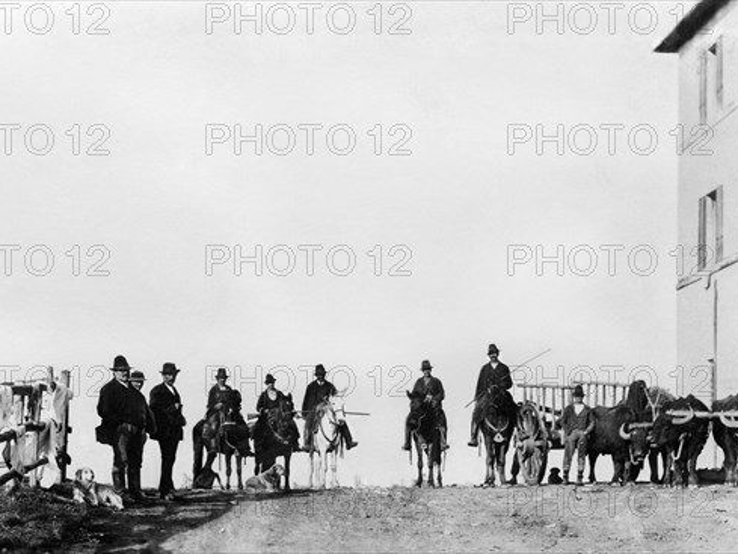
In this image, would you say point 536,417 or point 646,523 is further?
point 536,417

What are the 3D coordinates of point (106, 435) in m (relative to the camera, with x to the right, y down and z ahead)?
(-3.46, 2.09, 20.65)

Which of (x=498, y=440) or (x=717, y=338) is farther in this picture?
(x=717, y=338)

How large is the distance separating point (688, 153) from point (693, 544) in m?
15.9

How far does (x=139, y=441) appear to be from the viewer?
68.3ft

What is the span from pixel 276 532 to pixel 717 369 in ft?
46.3

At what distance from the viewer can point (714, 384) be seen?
30272 millimetres

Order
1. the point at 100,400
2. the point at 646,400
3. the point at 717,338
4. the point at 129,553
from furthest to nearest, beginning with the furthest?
1. the point at 717,338
2. the point at 646,400
3. the point at 100,400
4. the point at 129,553

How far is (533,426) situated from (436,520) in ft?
21.5

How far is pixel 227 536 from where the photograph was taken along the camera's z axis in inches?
711

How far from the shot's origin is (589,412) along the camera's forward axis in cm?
2446

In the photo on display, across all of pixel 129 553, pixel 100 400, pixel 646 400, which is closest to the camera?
pixel 129 553

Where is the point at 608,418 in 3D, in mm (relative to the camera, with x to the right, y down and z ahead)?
(3705, 2191, 24289)

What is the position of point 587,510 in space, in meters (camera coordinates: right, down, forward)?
(2.77, 2.96, 19.92)

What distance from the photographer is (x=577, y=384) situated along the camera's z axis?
26380 mm

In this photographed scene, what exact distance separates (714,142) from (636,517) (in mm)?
13169

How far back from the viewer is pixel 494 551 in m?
17.4

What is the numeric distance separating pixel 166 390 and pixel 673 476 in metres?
7.70

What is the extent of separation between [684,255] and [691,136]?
245cm

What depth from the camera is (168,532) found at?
719 inches

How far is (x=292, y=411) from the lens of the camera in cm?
2452

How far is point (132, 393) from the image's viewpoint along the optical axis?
20.7m
